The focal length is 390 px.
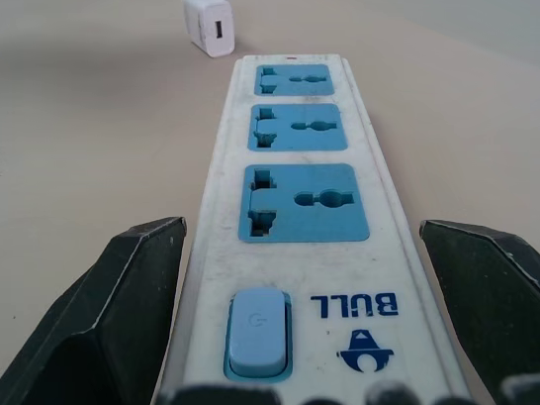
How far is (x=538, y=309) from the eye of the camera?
62 mm

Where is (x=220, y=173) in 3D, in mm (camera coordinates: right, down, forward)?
(-15, -9, 117)

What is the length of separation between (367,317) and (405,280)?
1.3 centimetres

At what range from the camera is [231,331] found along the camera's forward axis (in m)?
0.07

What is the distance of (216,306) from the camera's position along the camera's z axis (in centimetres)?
8.0

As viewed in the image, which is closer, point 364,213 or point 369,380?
point 369,380

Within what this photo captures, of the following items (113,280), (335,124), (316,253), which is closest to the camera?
(113,280)

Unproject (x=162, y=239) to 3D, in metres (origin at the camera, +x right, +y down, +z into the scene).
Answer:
(-0.024, 0.008, 0.087)

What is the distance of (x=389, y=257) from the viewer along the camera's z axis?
0.291 ft

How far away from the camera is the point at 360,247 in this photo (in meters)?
0.09

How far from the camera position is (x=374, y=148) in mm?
126

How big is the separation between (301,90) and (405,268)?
0.09 meters

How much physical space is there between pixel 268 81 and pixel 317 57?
0.126 ft

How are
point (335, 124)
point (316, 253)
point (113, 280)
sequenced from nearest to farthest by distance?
1. point (113, 280)
2. point (316, 253)
3. point (335, 124)

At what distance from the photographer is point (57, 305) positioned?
0.201 ft

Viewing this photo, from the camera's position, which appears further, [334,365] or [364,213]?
[364,213]

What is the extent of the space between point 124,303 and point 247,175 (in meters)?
0.06

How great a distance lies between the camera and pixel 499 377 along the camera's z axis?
7.2 cm

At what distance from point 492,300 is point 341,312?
28 mm

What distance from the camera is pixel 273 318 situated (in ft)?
0.25

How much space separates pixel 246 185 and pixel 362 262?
39 mm

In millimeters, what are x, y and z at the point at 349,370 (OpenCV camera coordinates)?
(14, 30, 71)

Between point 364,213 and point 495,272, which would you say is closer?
point 495,272
